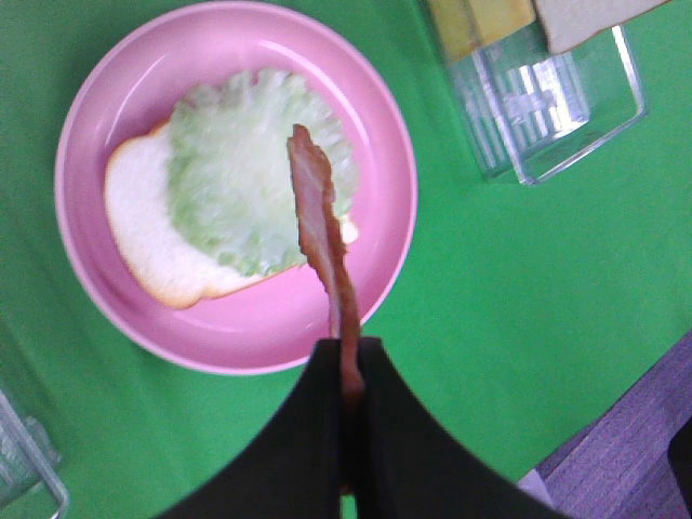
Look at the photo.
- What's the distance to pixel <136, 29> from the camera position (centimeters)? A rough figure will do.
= 31
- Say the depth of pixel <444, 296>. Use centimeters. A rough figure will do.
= 40
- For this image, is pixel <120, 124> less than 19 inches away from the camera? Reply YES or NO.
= YES
